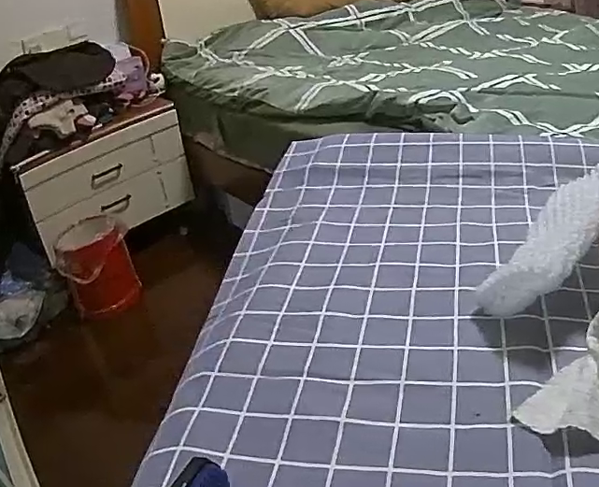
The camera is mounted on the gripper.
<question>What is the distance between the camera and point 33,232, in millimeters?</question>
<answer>1747 mm or so.</answer>
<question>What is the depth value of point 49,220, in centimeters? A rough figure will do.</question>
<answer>Its depth is about 174 cm.</answer>
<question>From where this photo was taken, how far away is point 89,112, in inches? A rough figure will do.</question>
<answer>Its depth is about 70 in.</answer>
